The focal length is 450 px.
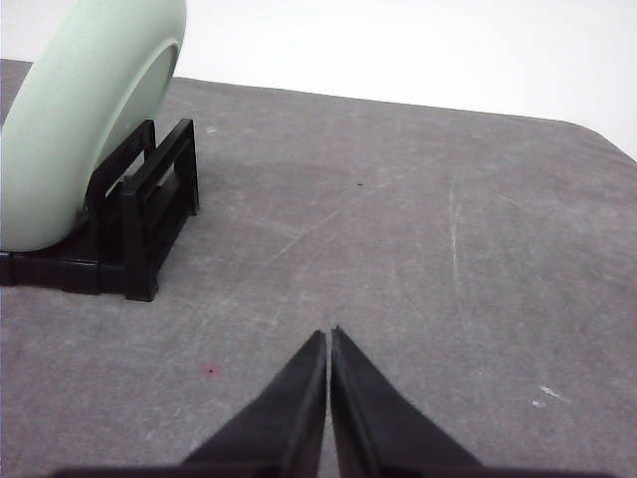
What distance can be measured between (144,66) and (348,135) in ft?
1.16

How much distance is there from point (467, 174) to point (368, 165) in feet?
0.37

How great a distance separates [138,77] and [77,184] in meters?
0.06

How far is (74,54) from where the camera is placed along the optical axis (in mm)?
194

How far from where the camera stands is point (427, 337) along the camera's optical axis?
0.29 metres

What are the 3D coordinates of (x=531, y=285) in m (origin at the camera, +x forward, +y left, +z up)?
(0.348, -0.158, -0.037)

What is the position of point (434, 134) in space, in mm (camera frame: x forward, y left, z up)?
(607, -144, 138)

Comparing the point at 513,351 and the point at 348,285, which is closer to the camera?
the point at 513,351

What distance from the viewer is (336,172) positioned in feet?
1.56

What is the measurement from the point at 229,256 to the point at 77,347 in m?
0.12

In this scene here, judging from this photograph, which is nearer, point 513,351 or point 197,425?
point 197,425

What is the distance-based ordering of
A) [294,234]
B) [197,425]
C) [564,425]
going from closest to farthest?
[197,425], [564,425], [294,234]

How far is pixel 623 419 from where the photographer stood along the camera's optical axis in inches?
9.94

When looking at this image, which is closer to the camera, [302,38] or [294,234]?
[294,234]

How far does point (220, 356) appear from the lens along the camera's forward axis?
25.8 cm

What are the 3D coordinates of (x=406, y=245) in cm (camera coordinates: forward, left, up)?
(37.4, -6.6, -0.6)

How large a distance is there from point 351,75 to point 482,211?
0.34 metres

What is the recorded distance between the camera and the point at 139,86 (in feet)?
0.85

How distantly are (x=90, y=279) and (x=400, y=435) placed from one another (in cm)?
26.2

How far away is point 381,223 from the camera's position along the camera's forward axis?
1.309ft

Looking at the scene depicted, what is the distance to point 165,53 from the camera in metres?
0.28

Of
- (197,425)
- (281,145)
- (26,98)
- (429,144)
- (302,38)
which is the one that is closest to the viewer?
(26,98)

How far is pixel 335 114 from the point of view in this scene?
0.63m
